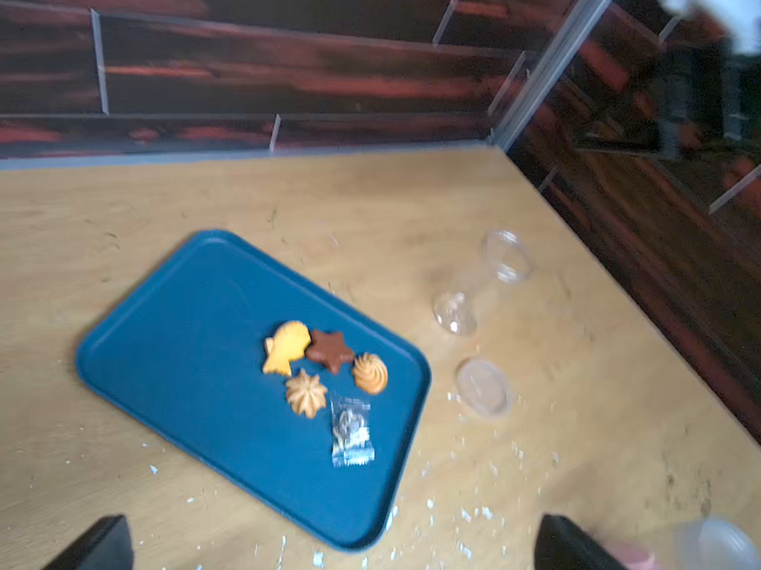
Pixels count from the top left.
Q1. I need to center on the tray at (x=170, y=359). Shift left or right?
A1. Left.

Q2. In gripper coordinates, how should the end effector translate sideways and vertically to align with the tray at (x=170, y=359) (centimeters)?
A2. 14.7 centimeters left; 14.0 centimeters down.

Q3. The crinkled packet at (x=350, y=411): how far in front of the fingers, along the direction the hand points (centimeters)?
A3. 25.9 centimeters.

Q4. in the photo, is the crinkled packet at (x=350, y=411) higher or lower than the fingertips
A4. Higher.

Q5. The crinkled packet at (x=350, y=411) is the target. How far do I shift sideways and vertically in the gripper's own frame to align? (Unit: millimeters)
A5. 25 millimeters right; 188 millimeters down.

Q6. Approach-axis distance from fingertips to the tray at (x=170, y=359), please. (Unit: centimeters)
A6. 27.1 centimeters.

